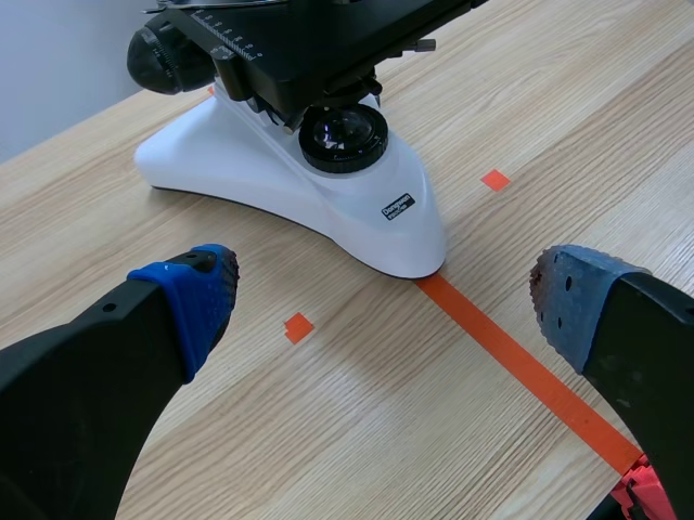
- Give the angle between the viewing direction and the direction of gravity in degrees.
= 34
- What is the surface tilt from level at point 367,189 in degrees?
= 36
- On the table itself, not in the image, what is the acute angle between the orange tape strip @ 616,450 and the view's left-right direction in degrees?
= 51
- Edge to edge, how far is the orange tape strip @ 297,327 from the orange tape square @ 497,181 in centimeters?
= 19.7
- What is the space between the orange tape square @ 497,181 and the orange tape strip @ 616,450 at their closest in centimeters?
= 10.2
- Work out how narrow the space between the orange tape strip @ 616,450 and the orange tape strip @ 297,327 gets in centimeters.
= 8.6
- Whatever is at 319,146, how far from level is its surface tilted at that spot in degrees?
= 13
